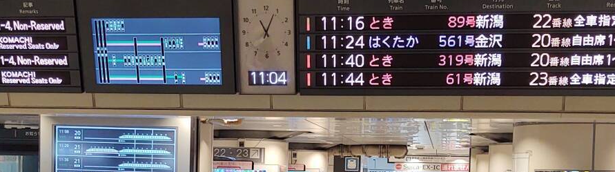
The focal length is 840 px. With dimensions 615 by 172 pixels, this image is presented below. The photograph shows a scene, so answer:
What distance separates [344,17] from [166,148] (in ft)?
12.0

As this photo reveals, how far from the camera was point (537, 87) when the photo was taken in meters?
4.27

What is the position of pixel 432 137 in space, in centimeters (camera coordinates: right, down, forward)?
(233, 96, 1594)

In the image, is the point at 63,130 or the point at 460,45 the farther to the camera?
the point at 63,130

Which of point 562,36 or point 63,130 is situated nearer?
point 562,36

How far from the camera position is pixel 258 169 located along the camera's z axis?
1200cm

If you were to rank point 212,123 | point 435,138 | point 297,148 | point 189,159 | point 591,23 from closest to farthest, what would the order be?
point 591,23
point 189,159
point 212,123
point 435,138
point 297,148

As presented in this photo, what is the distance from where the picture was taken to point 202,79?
4.56 m

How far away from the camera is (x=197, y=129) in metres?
8.10

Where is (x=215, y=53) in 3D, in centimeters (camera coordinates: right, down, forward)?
(-50, -17, 453)

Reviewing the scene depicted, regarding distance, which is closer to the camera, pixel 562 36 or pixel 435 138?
pixel 562 36

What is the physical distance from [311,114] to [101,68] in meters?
1.25

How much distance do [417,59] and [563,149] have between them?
14.1 feet

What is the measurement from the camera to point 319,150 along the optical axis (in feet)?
67.1

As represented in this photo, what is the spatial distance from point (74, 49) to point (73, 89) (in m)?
0.23

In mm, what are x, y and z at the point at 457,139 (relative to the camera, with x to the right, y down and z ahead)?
(2877, 1029, 16414)

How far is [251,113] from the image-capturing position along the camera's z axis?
496 centimetres

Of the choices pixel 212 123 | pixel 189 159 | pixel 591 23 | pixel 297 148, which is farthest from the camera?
pixel 297 148

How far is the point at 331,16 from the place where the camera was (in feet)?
14.4

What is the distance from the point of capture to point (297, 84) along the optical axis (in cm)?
454

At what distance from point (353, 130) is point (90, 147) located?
6.79 meters

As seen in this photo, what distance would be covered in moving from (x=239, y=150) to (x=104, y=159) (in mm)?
4854

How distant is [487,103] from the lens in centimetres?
482
